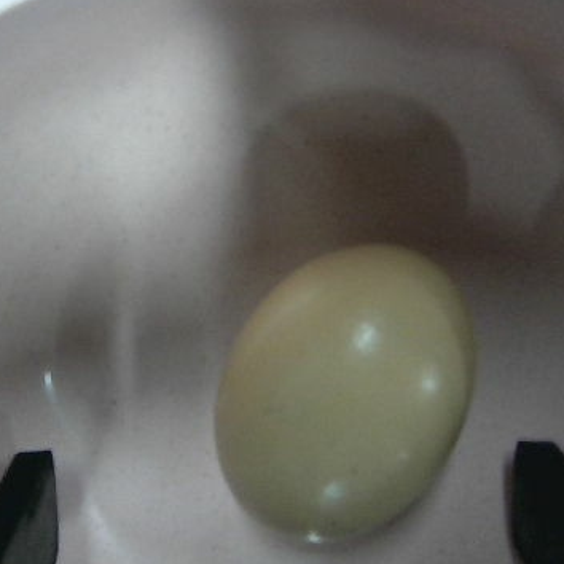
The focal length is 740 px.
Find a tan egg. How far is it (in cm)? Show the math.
Position in the image: (348, 383)
Edge pixels: (298, 533), (393, 248)
Apparent span = √((393 − 298)² + (533 − 248)²) = 300 px
Real span ≈ 5.5 cm
Distance from the camera = focal length × real span ÷ apparent span = 740 × 5.5 ÷ 300 = 13.6 cm
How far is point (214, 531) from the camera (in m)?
0.159
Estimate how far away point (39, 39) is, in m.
0.110
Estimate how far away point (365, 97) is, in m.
0.139
